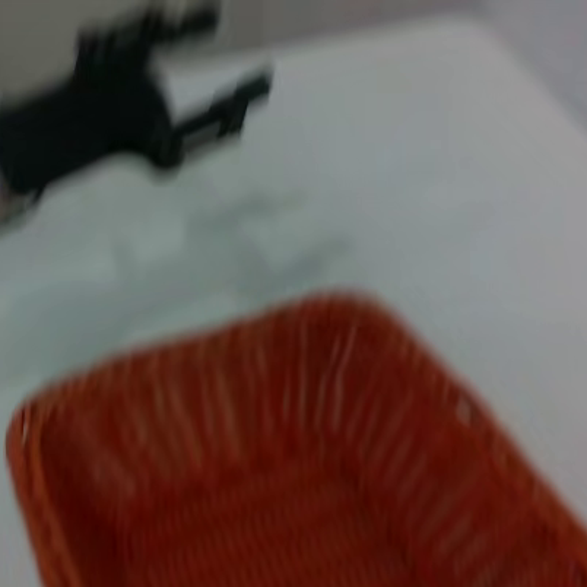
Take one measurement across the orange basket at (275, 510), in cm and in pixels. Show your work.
True size ≈ 22.6 cm
Edges: (19, 499), (555, 499)
Apparent size = 555 - 19 = 536 px
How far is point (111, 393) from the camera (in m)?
0.42
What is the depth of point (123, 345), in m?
0.54
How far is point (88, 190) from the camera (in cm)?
63.9
